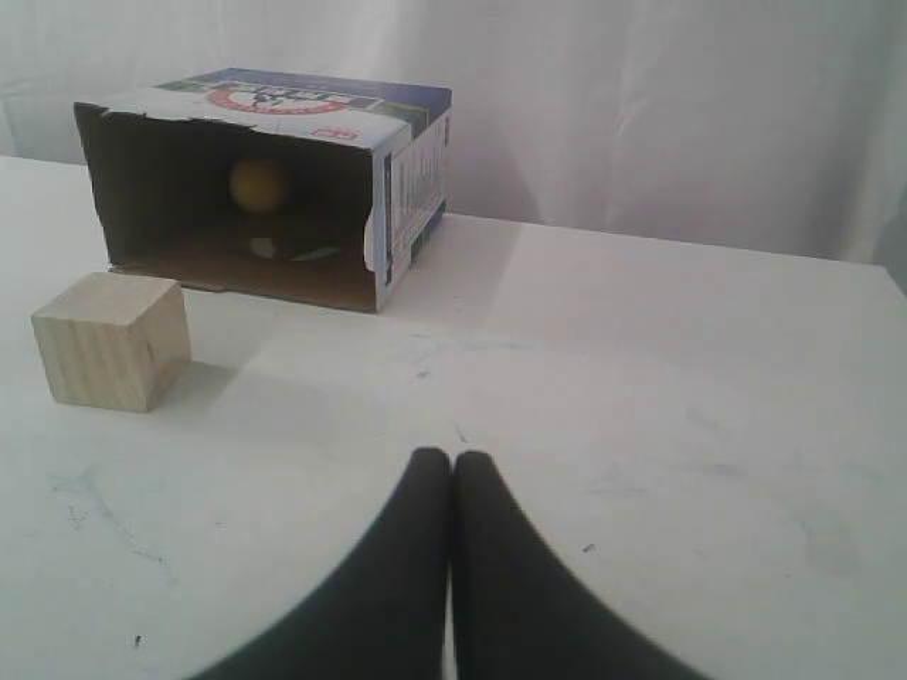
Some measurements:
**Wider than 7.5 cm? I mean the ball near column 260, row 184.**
No

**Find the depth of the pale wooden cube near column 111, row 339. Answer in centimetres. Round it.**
41 cm

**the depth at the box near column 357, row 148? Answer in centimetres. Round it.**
49 cm

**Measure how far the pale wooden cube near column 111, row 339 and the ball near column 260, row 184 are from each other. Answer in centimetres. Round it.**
33 cm

